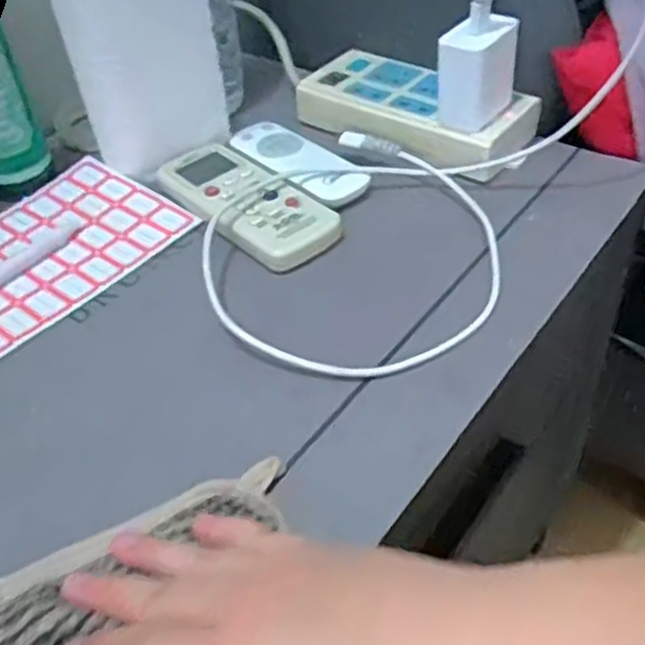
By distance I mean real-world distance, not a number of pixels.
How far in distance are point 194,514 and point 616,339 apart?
49.0 cm

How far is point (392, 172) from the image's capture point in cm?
49.0

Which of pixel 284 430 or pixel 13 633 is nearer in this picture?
pixel 13 633

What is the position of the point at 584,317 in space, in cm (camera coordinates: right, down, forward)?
(24.0, -0.4, 68.0)

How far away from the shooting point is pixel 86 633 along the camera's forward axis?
0.905 ft

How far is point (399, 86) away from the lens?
52.6 cm

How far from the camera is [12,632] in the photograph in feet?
0.912

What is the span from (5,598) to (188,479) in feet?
0.328

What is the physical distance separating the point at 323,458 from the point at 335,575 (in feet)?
0.375

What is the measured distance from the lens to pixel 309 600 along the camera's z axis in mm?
239

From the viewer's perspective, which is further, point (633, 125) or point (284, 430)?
point (633, 125)

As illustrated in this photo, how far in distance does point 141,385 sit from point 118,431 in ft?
0.093

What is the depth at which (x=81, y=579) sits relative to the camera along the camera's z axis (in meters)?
0.293

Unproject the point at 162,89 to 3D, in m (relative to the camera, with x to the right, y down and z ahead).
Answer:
(-0.103, -0.150, 0.481)

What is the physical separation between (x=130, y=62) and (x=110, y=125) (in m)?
0.048

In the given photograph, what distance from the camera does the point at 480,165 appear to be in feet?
1.570

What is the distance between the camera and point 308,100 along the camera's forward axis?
0.538 meters

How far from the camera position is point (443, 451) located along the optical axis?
36.5cm

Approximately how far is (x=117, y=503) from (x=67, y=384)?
7.7 cm

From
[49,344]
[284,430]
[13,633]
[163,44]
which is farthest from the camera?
[163,44]

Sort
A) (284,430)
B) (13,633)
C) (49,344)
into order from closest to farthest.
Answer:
1. (13,633)
2. (284,430)
3. (49,344)

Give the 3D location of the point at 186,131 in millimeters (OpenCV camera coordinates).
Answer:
(-92, -129, 502)

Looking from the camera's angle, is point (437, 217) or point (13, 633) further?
point (437, 217)
